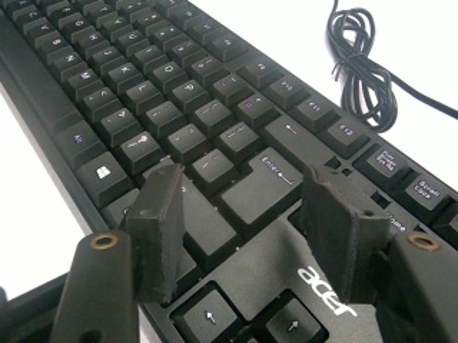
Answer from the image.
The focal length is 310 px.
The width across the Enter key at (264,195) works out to 2.0 centimetres.
